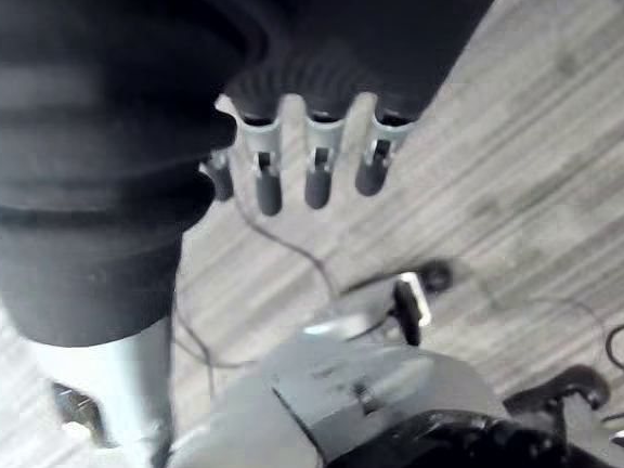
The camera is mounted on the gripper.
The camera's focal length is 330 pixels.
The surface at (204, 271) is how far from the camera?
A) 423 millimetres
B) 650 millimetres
B)
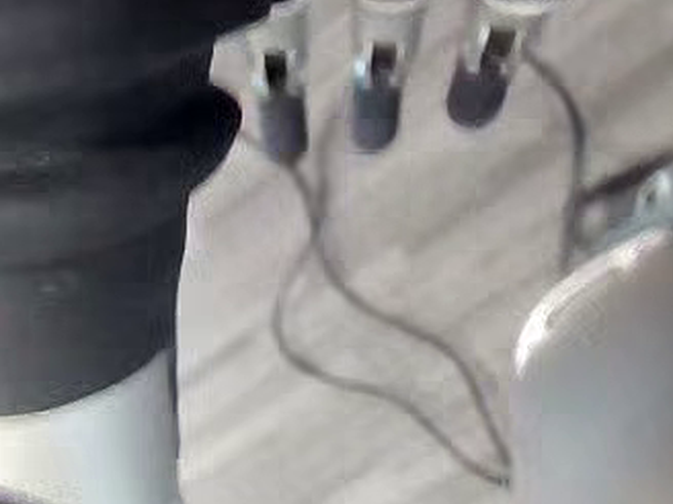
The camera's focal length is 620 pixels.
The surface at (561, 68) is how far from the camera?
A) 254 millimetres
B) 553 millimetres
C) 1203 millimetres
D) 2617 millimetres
B)
